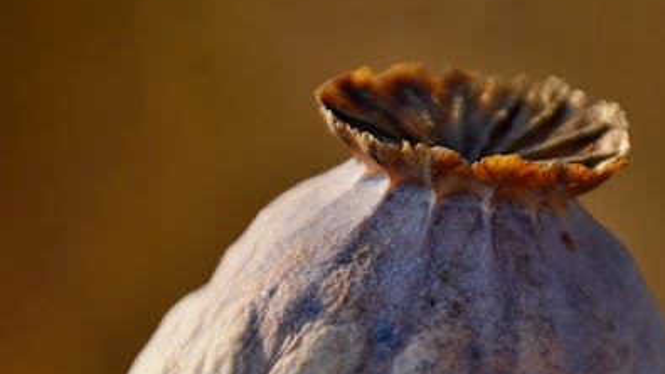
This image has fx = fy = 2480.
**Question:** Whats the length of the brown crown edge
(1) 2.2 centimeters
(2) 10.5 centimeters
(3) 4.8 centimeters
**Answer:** 1

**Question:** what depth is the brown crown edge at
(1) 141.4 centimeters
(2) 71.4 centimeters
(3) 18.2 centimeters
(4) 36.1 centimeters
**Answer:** 3

